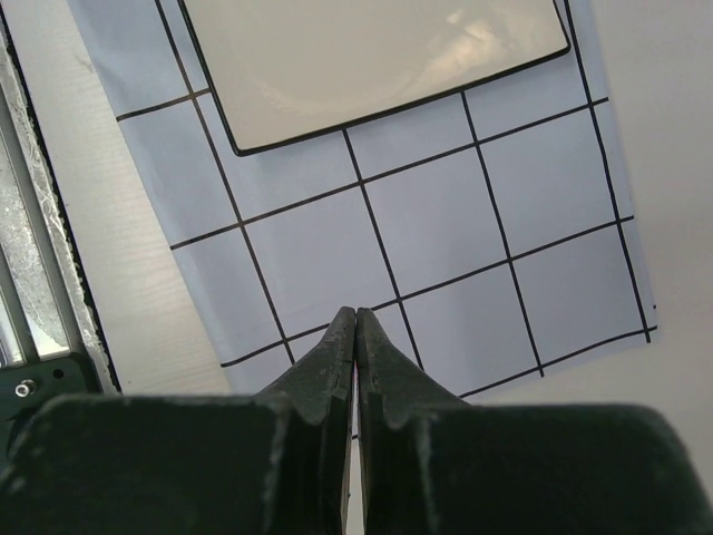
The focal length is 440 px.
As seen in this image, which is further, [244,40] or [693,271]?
[693,271]

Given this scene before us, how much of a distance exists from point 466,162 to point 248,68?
5.89 inches

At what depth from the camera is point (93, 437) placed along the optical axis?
3.2 cm

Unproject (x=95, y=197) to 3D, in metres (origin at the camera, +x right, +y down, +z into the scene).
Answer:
(-0.167, -0.044, 0.271)

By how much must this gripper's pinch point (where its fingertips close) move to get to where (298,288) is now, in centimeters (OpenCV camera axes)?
(-3.9, -0.3, 14.1)

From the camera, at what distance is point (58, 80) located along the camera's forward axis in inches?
10.26

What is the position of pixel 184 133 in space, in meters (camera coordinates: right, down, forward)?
(-0.110, -0.084, 0.270)

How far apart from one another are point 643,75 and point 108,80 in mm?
351

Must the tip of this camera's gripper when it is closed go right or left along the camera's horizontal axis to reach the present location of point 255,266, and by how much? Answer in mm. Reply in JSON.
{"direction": "left", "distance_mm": 67}

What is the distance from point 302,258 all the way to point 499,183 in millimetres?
143

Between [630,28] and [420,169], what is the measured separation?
174 millimetres

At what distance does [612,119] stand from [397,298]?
0.194m

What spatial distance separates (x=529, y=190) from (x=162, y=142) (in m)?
0.243

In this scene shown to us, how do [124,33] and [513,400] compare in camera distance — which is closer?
[124,33]

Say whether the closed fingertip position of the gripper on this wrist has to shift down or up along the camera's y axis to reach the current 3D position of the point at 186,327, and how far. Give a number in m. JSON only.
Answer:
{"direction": "down", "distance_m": 0.022}

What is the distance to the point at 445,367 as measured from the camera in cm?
30.8

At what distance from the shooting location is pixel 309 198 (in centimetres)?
28.4

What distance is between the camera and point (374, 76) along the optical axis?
273mm

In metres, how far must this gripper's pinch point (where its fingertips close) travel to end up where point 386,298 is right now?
0.149

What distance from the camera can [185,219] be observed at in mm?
277

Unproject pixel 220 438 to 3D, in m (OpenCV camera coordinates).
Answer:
(-0.010, 0.013, 0.032)

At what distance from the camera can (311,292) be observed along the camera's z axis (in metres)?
0.292

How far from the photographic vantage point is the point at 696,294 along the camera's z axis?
323 mm

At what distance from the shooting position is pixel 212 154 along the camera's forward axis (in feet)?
0.898
